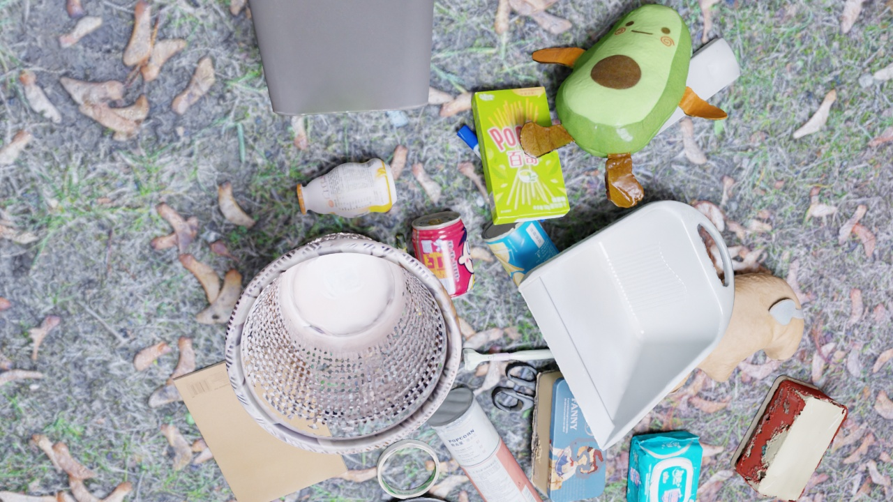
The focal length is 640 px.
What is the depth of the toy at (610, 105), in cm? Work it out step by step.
Edges: (520, 142), (690, 65)
Real size ≈ 20.9 cm
Size in the image = √((690 - 520)² + (142 - 65)²) = 187 px
Depth = focal length × real size / size in the image = 640 × 20.9 / 187 = 71.5 cm
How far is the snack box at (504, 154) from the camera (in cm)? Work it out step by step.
Edges: (507, 89), (532, 220)
Real size ≈ 15.2 cm
Size in the image = √((532 - 507)² + (220 - 89)²) = 133 px
Depth = focal length × real size / size in the image = 640 × 15.2 / 133 = 73.1 cm
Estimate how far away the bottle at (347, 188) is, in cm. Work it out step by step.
Edges: (298, 198), (394, 183)
Real size ≈ 11.2 cm
Size in the image = √((394 - 298)² + (198 - 183)²) = 97 px
Depth = focal length × real size / size in the image = 640 × 11.2 / 97 = 73.9 cm
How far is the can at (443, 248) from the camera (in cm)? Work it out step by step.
Edges: (435, 212), (452, 297)
Real size ≈ 10.4 cm
Size in the image = √((452 - 435)² + (297 - 212)²) = 87 px
Depth = focal length × real size / size in the image = 640 × 10.4 / 87 = 76.5 cm
